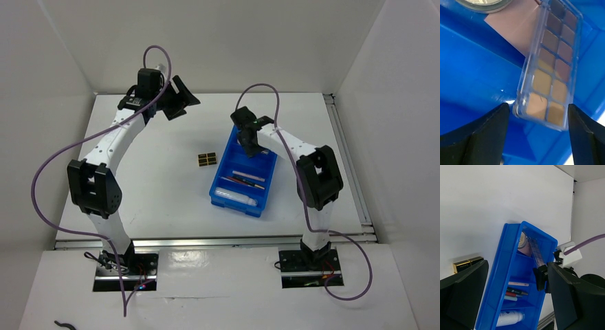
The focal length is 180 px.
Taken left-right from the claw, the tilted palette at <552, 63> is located twelve millimetres to the right.
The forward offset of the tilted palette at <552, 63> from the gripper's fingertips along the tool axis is thirty-two millimetres.
